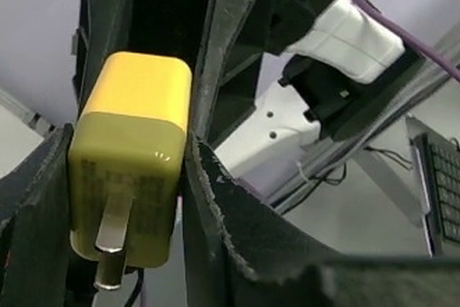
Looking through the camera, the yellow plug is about 125 mm away.
